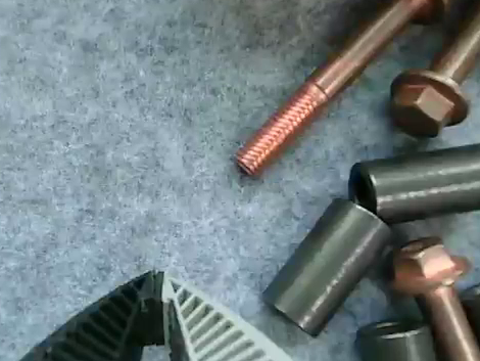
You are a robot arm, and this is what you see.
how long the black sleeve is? ~32 mm
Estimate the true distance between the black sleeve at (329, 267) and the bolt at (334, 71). ~48 mm
